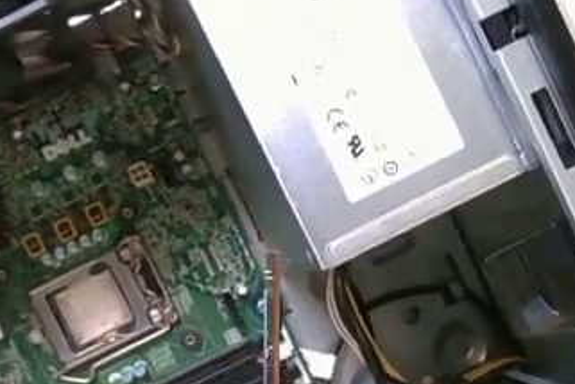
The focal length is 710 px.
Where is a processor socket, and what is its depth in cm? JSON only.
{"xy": [104, 305], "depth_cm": 37.3}
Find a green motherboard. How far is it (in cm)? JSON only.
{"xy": [18, 296], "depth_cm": 37.7}
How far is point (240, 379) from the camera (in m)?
0.37
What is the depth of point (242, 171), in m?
0.33
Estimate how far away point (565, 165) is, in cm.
22.6
